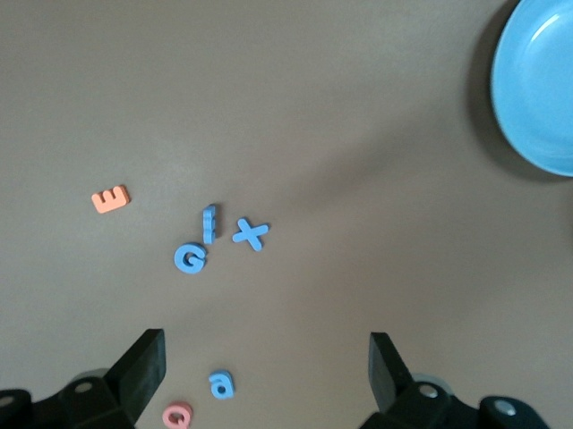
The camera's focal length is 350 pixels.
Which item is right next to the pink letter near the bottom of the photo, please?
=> A blue letter
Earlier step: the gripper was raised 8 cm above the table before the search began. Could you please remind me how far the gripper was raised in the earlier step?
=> 8 cm
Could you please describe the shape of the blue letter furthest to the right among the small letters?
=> A cross, like an X
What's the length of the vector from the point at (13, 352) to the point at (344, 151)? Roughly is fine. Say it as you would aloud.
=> forty-three centimetres
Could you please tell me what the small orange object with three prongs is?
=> It is a toy letter that looks like an E, M or W.
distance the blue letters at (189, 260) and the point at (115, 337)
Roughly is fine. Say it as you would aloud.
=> thirteen centimetres
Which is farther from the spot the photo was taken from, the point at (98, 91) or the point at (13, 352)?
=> the point at (13, 352)
